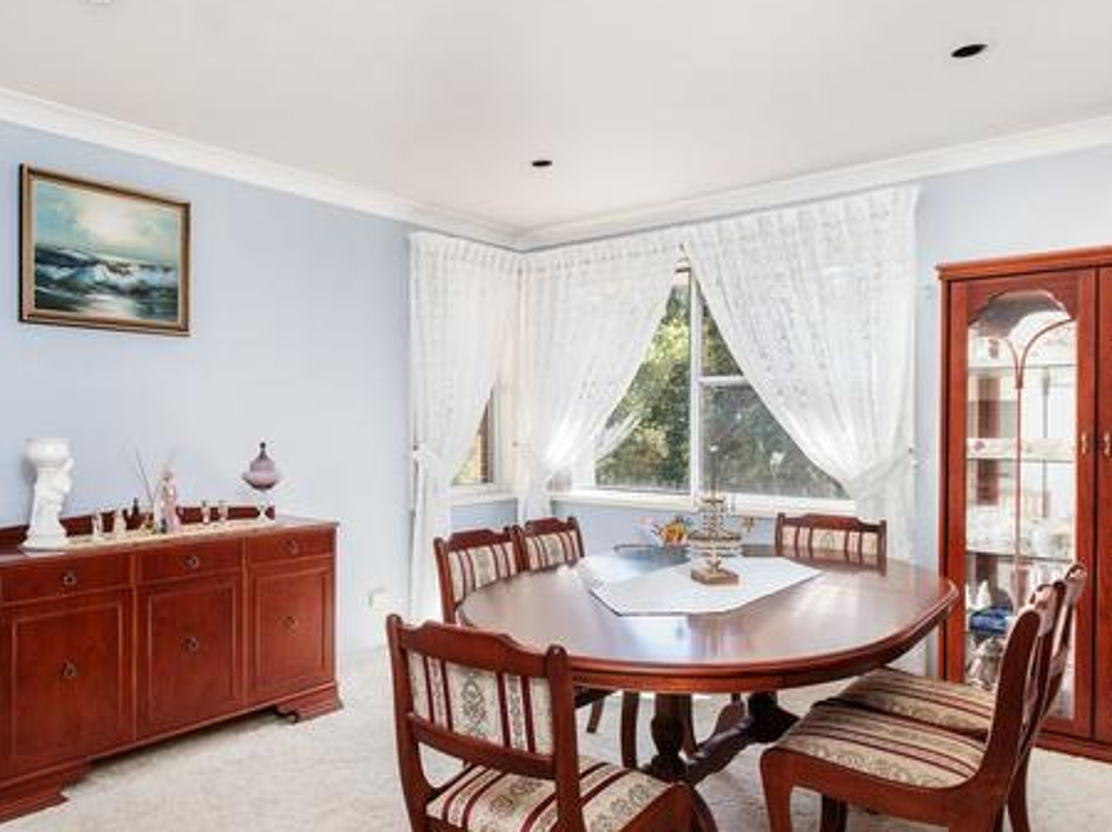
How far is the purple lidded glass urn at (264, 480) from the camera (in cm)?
368.6
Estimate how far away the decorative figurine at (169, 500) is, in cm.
334.0
